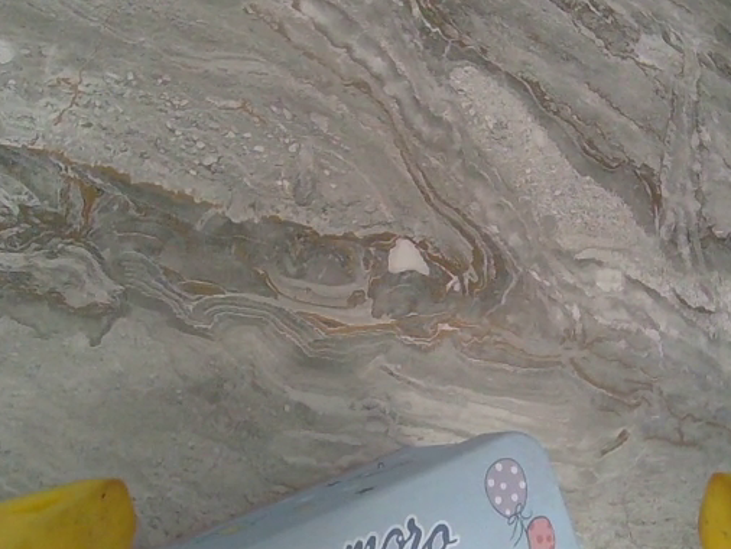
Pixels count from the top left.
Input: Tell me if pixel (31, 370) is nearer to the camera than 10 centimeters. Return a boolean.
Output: False
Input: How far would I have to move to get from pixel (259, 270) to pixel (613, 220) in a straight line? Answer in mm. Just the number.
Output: 221
